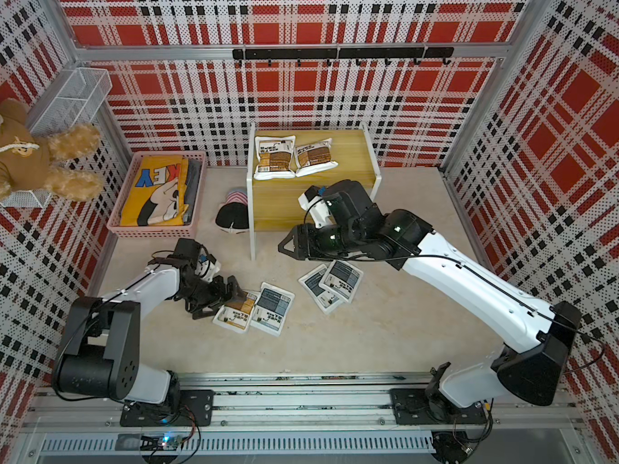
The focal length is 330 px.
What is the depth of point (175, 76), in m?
0.99
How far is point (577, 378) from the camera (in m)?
0.75
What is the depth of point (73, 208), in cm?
93.0
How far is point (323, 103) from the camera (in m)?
1.09
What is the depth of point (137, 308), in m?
0.47
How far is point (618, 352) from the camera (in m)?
0.66
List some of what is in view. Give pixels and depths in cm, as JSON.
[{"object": "black doll with striped hat", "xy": [235, 223], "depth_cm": 98.5}, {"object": "aluminium base rail", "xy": [382, 418], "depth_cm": 73.9}, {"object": "black hook rail", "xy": [417, 54], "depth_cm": 91.0}, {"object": "yellow printed folded cloth", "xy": [157, 194], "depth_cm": 106.8}, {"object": "pink plastic basket", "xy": [160, 194], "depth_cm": 106.9}, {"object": "green circuit board", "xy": [147, 441], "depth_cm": 73.2}]
